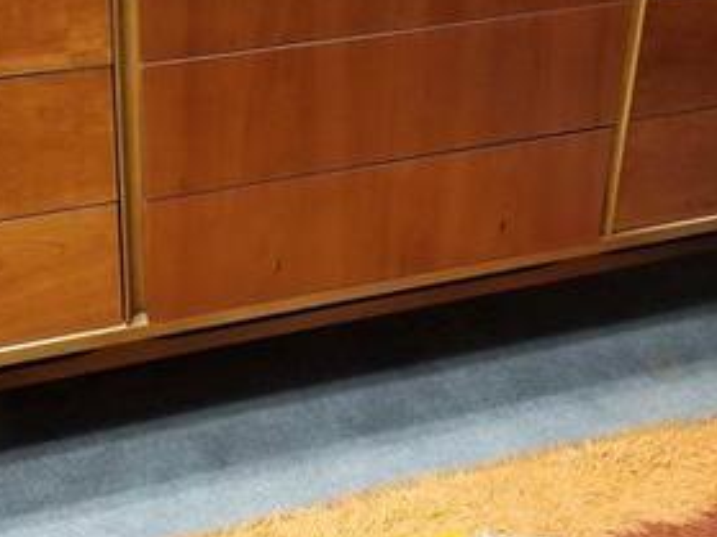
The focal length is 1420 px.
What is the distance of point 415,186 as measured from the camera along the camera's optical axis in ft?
5.23

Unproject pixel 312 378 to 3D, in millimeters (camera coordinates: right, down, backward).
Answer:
(-62, 144, -1895)

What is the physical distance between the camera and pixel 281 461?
1763 mm

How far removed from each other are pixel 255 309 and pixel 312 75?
0.29 m

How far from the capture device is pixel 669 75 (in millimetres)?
1659

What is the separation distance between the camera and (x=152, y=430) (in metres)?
1.80

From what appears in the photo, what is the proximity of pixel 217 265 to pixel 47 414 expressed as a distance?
0.41 m

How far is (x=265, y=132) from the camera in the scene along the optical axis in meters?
1.48

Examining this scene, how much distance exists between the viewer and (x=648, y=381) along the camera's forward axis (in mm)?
1933

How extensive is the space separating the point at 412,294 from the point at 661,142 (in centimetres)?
35

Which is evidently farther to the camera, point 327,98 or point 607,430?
point 607,430

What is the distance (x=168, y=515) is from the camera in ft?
5.50

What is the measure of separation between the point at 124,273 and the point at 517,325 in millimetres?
694

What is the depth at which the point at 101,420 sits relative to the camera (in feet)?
5.95

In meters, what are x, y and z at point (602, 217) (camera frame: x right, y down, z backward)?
(0.30, -0.06, -1.74)

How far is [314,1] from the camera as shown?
142 centimetres

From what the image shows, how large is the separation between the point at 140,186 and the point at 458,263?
0.41m

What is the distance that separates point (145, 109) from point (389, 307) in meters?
0.45

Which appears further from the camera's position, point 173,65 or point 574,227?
point 574,227

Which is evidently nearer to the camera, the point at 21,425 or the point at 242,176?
the point at 242,176

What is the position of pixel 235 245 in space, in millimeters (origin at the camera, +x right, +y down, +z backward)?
(-134, -26, -1542)
